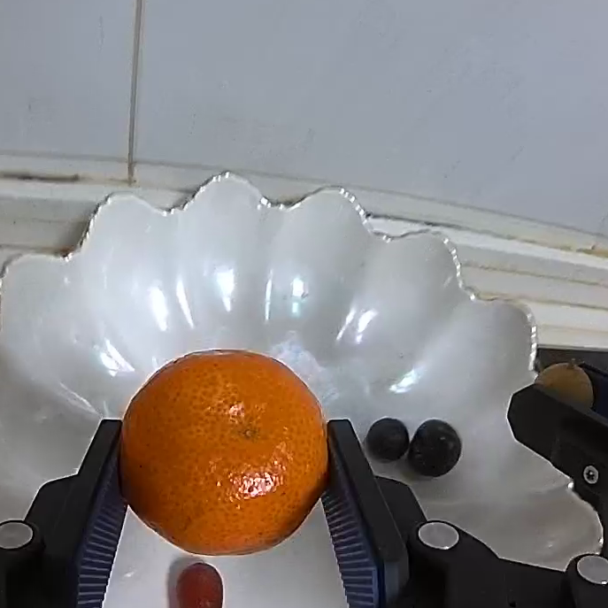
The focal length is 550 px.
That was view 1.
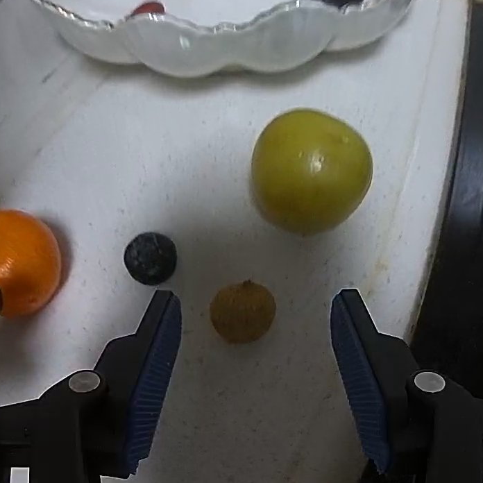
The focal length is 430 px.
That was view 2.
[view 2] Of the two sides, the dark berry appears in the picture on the left.
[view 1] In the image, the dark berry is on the right.
